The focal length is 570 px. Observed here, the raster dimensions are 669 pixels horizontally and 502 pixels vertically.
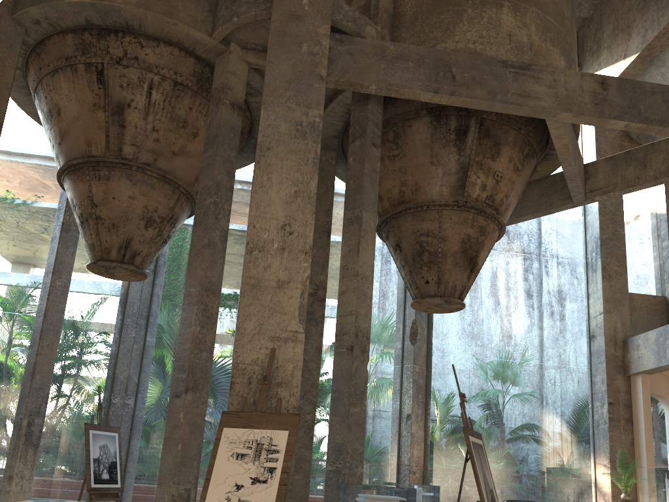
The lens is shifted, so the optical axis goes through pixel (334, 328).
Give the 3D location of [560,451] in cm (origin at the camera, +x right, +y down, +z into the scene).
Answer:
(2027, 1098, 5141)

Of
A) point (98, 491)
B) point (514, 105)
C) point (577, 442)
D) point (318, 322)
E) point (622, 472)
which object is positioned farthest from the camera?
point (577, 442)

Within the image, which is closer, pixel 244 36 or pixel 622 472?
pixel 244 36

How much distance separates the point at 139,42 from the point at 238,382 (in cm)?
497

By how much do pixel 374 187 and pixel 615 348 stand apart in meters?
6.75

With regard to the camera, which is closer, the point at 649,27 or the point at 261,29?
the point at 261,29

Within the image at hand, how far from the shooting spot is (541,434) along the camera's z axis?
5139cm

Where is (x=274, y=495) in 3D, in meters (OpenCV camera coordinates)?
(-0.45, 1.23, 4.24)

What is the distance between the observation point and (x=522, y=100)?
7204 mm

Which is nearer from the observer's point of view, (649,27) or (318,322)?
(318,322)

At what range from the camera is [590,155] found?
12.5m

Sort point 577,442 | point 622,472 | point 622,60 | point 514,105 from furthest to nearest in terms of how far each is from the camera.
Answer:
point 577,442, point 622,60, point 622,472, point 514,105

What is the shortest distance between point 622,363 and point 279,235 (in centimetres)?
865

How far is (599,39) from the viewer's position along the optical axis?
12645mm

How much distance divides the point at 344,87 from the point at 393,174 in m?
1.65

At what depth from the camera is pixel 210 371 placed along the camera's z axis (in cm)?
666

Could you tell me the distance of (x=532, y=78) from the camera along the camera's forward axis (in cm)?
730

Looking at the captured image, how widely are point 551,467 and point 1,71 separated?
5019cm

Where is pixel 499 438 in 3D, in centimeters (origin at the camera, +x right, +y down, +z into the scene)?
(1367, 913, 4758)

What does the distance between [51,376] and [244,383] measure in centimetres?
558

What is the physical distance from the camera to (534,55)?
25.0 feet

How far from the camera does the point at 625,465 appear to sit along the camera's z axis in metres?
10.2

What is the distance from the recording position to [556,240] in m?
54.1
